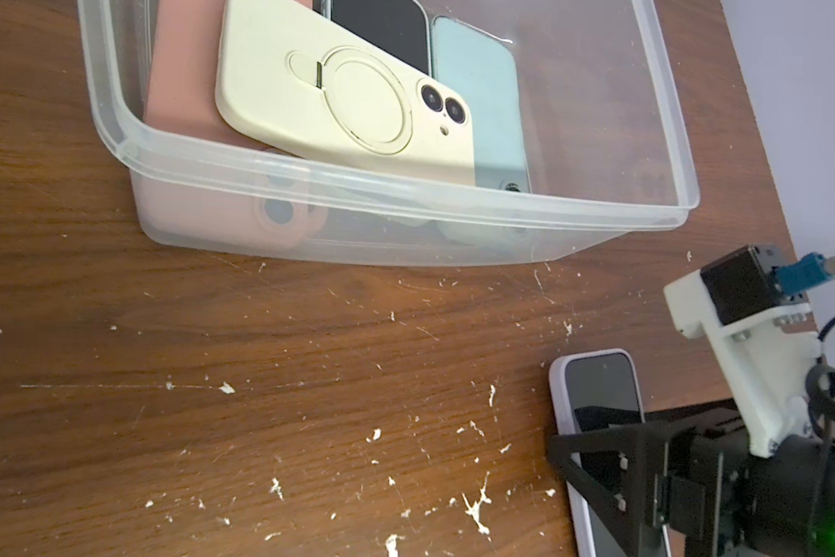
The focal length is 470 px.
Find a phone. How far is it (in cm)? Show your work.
Location: (313, 92)
Edge pixels: (221, 41), (474, 179)
Apparent size = sqrt((474 - 221)**2 + (179 - 41)**2) = 288 px
Physical size ~ 15.3 cm
Distance = focal length * physical size / apparent size = 470 * 15.3 / 288 = 25.0 cm
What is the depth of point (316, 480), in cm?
23.3
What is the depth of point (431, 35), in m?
0.316
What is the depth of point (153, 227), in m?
0.202
